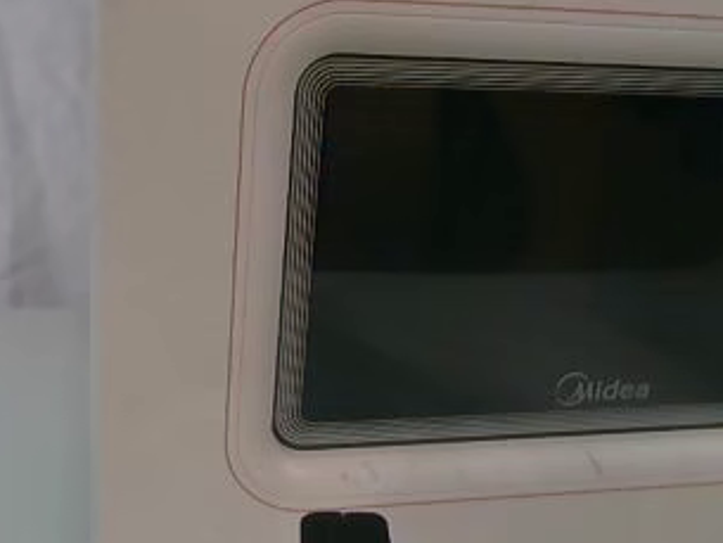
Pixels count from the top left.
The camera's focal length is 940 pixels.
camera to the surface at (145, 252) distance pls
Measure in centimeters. The camera is 25.6 cm from the surface at (145, 252).
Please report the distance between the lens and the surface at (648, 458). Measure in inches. Around 13.4 in.
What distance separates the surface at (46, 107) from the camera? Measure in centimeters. Approximately 57.9 cm.
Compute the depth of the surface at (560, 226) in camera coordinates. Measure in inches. Close to 11.8 in.
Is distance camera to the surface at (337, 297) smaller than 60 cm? yes
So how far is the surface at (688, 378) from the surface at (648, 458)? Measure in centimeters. About 3.1 cm.
